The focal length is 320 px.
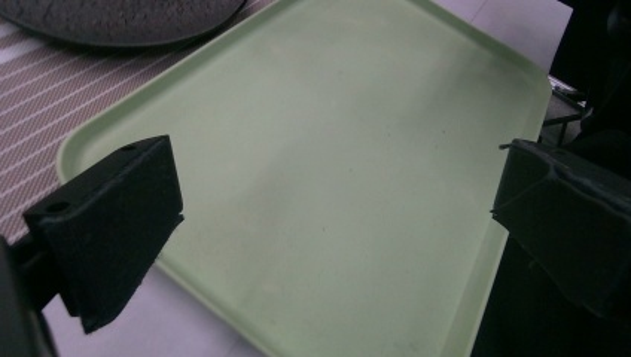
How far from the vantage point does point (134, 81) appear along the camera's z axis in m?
0.238

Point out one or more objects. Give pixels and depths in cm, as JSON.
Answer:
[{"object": "tray", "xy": [476, 296], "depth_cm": 20.7}]

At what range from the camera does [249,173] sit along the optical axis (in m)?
0.220

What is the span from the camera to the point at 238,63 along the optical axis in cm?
26.5

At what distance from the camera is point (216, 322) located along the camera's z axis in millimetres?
176

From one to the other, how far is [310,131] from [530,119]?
22.3 cm

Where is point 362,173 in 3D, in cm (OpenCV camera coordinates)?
(3.5, -0.4, 24.1)

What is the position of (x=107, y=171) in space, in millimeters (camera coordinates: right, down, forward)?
(-44, -1, 68)

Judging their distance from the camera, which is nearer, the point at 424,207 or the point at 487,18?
the point at 424,207

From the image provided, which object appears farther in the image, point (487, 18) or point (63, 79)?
point (487, 18)

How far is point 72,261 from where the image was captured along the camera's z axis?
0.185ft

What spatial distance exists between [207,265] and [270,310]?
4.4 centimetres

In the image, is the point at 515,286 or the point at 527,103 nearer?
the point at 515,286

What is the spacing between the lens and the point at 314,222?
21.3 cm

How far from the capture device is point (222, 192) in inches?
8.23

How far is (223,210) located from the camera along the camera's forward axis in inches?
8.02

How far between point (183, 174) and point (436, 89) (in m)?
0.237

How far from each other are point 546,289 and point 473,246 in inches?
2.67
